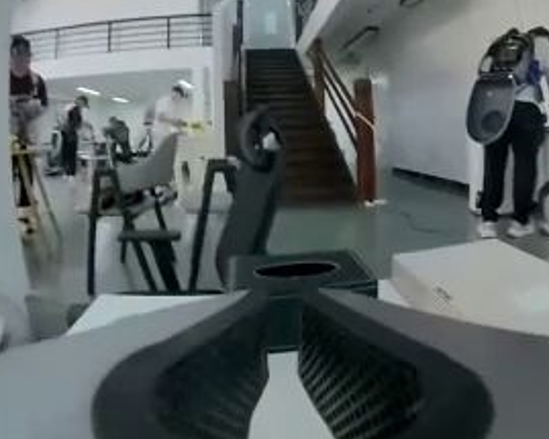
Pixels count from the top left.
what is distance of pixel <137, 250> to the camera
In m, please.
1.42 m.
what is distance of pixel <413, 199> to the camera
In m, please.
3.19 m.
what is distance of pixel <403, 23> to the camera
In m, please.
3.57 m.
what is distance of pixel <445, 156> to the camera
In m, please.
3.45 m.
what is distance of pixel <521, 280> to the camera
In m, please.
0.40 m.
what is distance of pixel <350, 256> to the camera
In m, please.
0.48 m.
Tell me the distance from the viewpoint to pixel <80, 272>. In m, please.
1.74 m.
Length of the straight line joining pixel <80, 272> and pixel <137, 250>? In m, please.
0.65 m.
